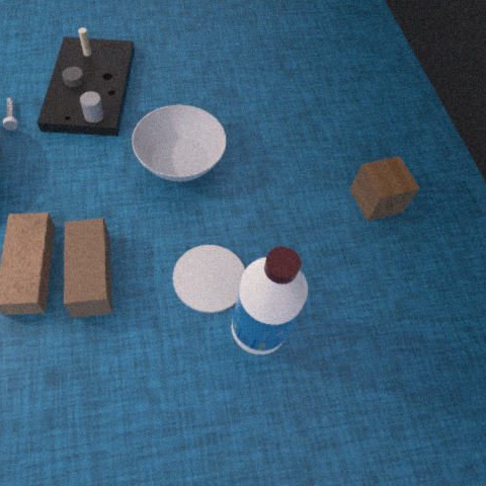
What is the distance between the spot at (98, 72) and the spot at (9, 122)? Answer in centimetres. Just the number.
15.4

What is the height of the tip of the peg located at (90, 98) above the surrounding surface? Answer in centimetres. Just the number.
3.2

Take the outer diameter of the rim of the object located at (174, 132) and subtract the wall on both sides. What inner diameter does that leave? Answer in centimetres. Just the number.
12.2

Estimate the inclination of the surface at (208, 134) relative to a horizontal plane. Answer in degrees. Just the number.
58

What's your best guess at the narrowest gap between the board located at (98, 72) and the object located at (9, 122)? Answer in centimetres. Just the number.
3.1

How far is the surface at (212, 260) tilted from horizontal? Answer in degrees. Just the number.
0

